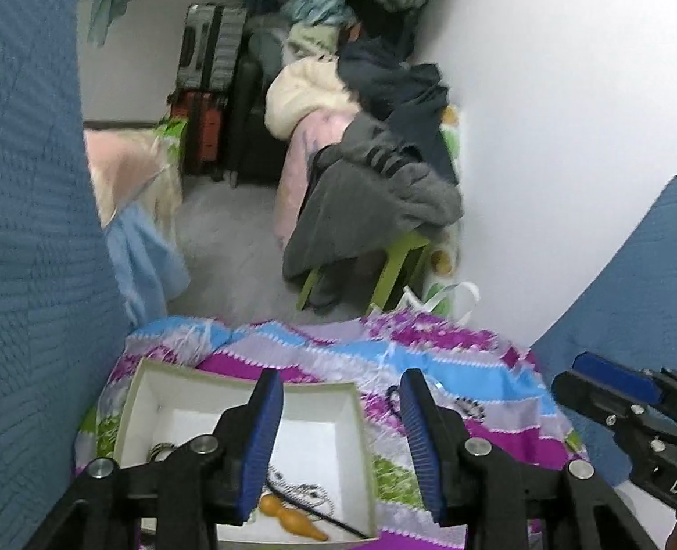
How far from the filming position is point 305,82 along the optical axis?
3.769 ft

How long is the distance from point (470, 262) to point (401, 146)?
15.20 inches

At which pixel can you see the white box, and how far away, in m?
(327, 446), 0.415 m

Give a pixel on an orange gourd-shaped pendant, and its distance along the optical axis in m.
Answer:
[292, 517], 0.320 m

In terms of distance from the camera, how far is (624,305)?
1.530 ft

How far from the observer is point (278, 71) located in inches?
49.57

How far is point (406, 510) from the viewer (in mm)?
362

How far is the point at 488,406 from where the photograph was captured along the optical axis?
1.749 feet

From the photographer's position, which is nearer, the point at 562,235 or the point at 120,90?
the point at 562,235

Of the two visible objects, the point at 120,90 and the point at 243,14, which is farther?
the point at 120,90

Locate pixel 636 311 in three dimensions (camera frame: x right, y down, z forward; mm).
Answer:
(499, 55, 443)

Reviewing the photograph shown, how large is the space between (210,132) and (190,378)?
4.658 feet

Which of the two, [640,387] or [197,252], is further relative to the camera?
[197,252]

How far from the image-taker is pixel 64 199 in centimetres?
24.2

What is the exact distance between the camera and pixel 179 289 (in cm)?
68.0

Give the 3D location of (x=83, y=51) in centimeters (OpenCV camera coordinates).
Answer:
(-152.8, -135.9, 141.3)

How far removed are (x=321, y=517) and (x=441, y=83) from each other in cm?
134.6

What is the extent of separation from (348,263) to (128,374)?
32.49 inches

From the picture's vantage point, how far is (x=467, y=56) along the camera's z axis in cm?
100.8
